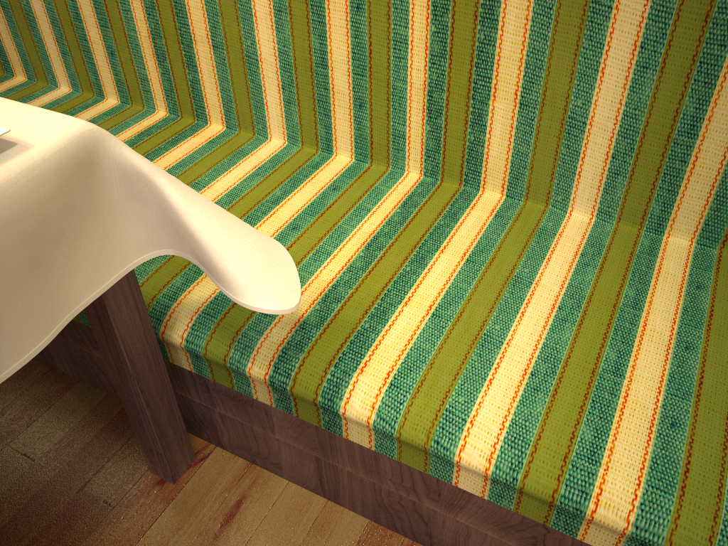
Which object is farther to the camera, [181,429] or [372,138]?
[372,138]

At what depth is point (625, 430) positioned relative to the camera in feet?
2.99

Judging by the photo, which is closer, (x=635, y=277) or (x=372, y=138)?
(x=635, y=277)

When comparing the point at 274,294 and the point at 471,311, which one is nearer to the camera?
the point at 274,294

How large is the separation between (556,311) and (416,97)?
549 millimetres

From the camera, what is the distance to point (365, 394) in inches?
39.1

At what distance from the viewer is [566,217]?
1.32m

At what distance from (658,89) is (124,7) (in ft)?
4.16

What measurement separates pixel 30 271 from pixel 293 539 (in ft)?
2.23

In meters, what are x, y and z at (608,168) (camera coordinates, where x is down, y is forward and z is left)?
(-0.20, 1.23, -0.48)

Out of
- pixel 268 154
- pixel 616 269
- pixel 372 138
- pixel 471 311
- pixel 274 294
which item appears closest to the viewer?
pixel 274 294

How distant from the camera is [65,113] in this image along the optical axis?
1759 mm

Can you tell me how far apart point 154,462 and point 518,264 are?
0.80 m

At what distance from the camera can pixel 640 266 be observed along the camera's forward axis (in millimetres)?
1193

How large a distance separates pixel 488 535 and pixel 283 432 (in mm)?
392

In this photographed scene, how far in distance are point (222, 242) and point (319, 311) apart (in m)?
0.28

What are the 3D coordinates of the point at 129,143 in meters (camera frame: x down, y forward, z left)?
(-0.33, 1.61, 0.60)

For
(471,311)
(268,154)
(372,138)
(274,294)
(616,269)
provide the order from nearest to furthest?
(274,294)
(471,311)
(616,269)
(372,138)
(268,154)

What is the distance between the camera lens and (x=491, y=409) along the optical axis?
3.12 ft

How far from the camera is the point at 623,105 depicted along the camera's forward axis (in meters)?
1.15

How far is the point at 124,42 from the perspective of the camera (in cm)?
166

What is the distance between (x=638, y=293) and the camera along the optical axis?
113 cm

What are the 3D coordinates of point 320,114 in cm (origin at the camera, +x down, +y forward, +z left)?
(-37, 149, 10)
